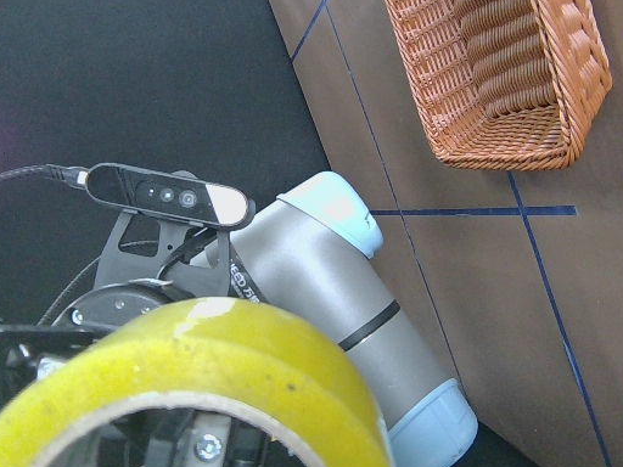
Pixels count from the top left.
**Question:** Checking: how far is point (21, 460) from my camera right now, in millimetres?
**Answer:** 123 millimetres

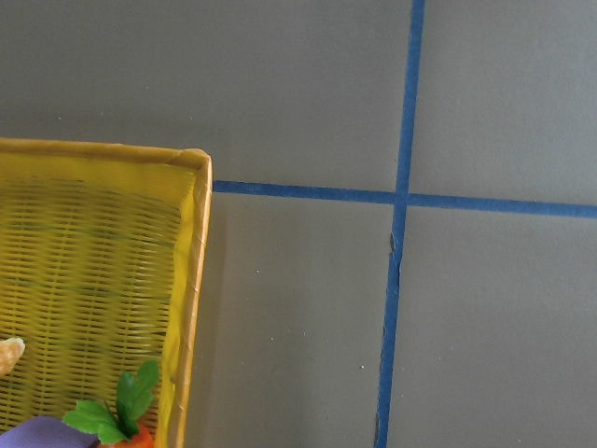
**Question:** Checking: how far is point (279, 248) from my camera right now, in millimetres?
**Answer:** 361 millimetres

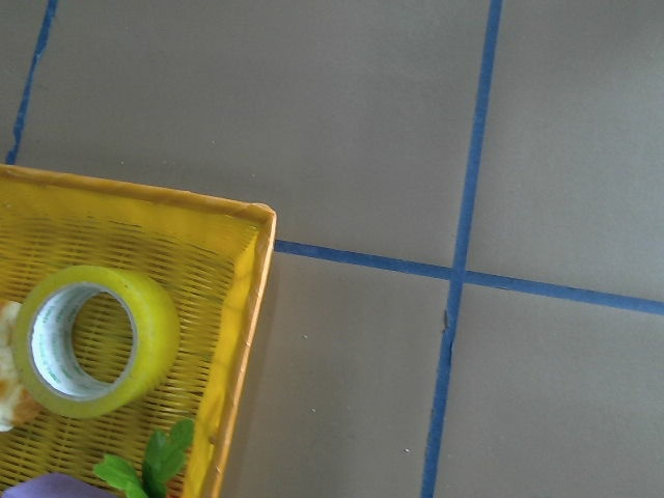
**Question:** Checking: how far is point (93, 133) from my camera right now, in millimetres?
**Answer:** 427 millimetres

